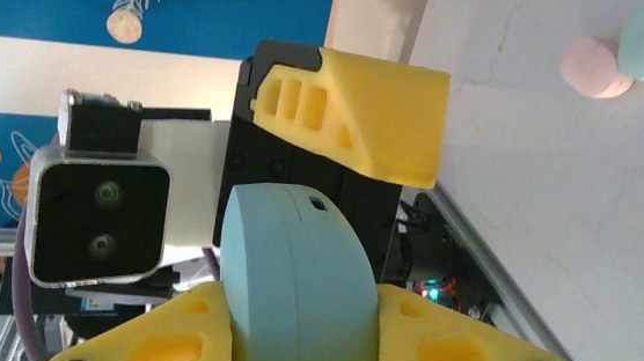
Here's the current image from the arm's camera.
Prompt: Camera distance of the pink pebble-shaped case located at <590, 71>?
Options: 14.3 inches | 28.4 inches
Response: 14.3 inches

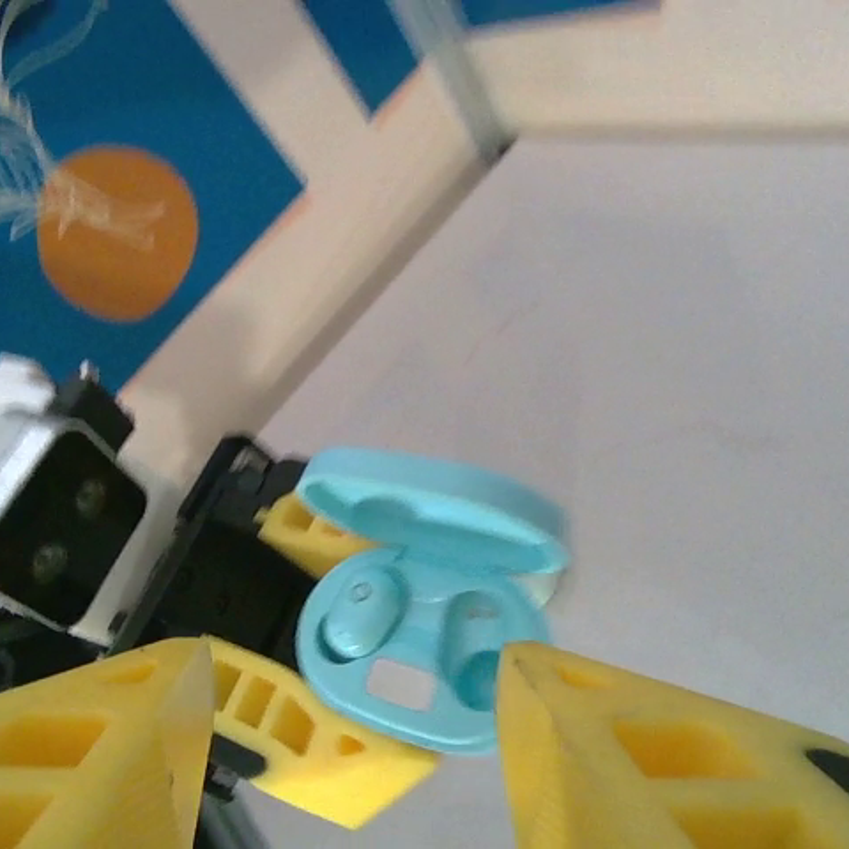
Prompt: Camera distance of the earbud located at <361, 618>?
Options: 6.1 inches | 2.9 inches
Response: 6.1 inches

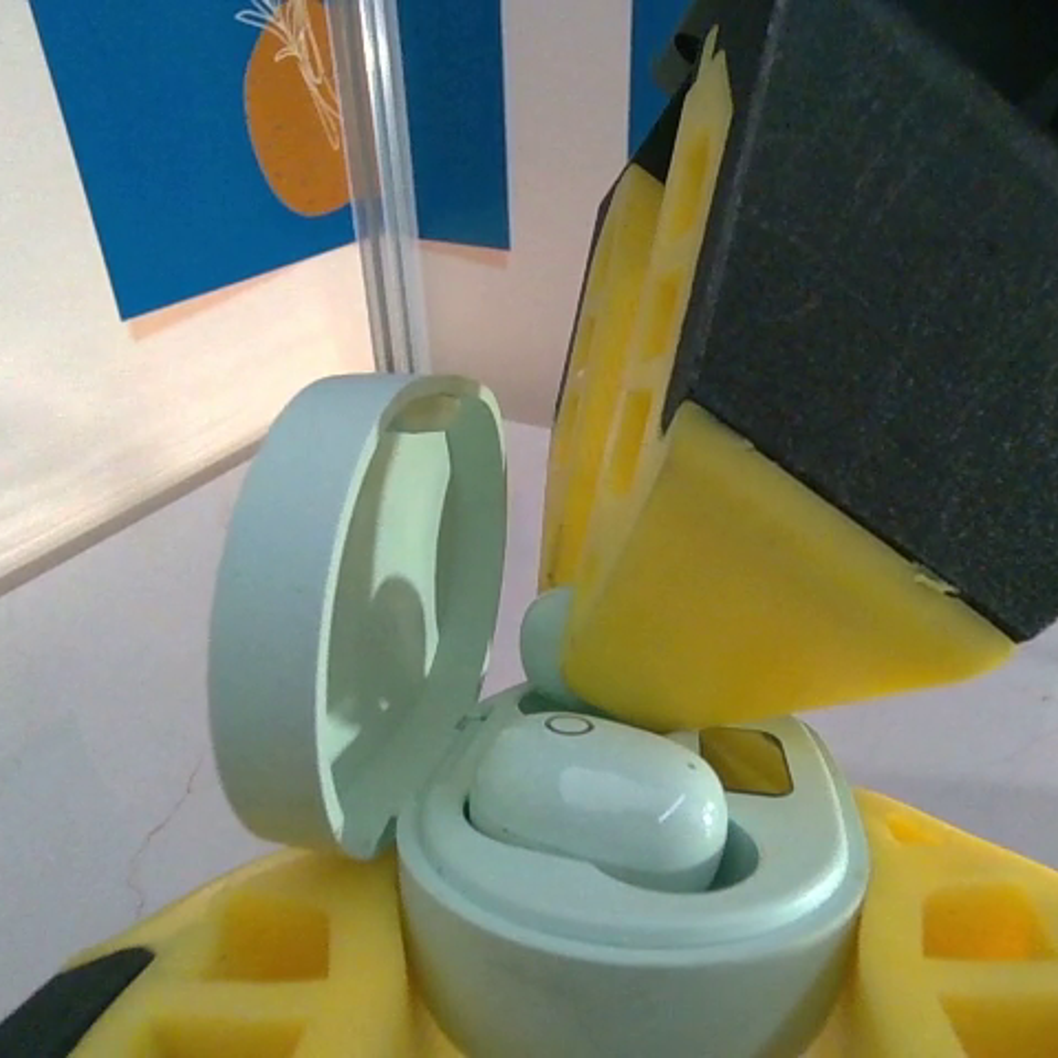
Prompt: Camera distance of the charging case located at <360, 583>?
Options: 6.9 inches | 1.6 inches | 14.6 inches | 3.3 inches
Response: 3.3 inches

